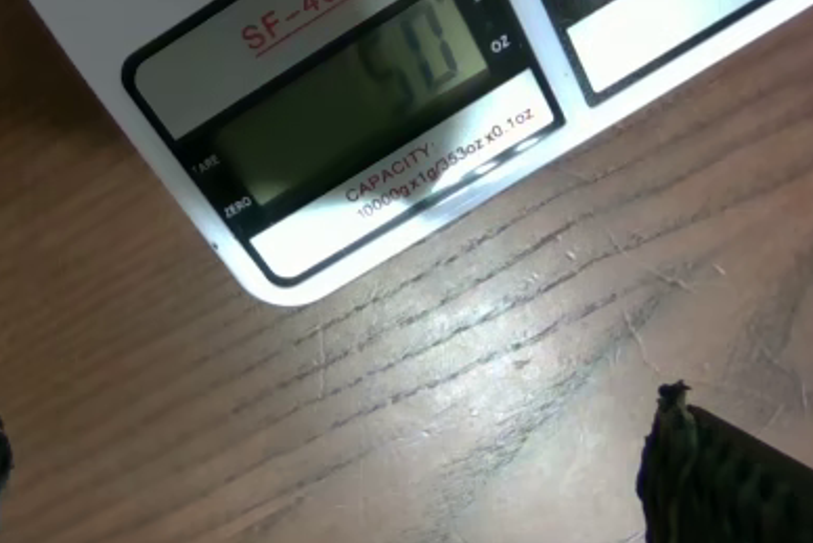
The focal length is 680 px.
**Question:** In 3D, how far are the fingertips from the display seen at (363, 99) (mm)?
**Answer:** 65 mm

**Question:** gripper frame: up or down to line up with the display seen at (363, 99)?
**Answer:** up

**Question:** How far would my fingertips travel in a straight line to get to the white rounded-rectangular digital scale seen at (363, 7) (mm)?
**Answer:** 76 mm

